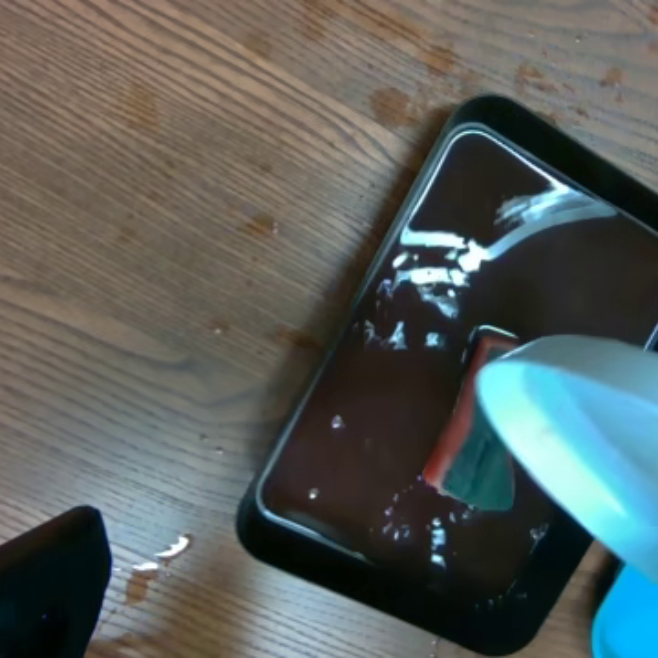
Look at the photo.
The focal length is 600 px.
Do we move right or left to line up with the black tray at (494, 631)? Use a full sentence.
The side of the gripper that the black tray at (494, 631) is on is the right.
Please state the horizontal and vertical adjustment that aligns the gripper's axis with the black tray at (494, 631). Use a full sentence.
To line the gripper up with the black tray at (494, 631) in its own frame, it should move 5.9 centimetres right and 25.0 centimetres down.
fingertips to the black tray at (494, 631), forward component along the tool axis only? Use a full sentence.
For the fingertips to be even with the black tray at (494, 631), the arm must advance 17.1 centimetres.
